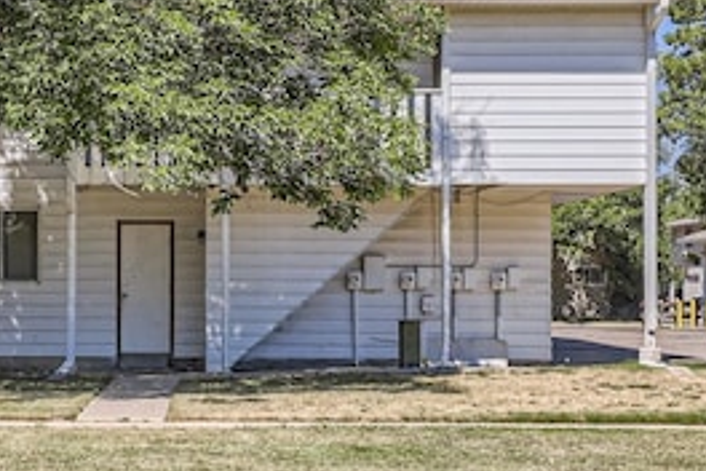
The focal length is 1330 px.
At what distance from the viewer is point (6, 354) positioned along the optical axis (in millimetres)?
18153

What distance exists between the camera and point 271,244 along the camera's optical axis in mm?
17527

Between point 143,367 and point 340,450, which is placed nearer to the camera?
point 340,450

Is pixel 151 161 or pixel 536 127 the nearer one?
pixel 151 161

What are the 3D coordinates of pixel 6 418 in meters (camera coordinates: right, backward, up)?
(-3.02, -11.48, -1.61)

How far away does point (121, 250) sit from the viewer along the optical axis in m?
18.4

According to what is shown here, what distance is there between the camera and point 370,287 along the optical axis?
17.9 m

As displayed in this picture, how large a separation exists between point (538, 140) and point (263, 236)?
3710mm

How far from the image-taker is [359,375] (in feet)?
51.3

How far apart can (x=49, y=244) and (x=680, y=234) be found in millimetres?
28585

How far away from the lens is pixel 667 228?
142 feet

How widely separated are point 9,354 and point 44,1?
7133mm

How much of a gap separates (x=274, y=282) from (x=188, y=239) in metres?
1.71

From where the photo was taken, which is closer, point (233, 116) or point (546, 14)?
point (233, 116)

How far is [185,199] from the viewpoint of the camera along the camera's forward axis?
18.4 metres

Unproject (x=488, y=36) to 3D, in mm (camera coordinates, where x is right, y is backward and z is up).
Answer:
(1681, -16988, 2515)

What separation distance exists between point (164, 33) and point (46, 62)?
1181 millimetres

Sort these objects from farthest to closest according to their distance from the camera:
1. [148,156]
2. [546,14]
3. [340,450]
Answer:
[546,14], [148,156], [340,450]

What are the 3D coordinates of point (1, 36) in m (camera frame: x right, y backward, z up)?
(-3.36, -12.38, 1.91)

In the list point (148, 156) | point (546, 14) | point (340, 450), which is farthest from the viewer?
point (546, 14)

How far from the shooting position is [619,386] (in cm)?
1440

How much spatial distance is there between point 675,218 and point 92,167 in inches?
1143

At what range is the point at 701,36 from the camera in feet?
135
